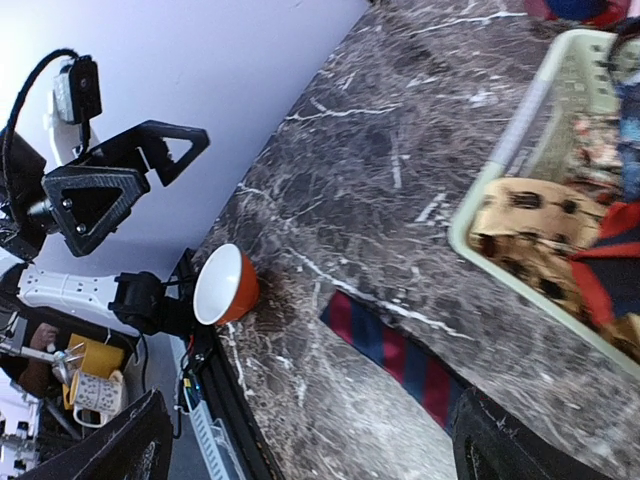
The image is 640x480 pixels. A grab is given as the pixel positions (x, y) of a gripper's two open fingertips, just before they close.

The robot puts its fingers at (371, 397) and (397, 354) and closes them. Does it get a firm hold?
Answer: No

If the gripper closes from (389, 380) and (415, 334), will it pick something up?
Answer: Yes

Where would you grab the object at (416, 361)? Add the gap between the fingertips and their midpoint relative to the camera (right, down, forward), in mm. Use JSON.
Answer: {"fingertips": [[372, 372], [406, 321]], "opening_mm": 57, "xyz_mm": [71, 96, 293]}

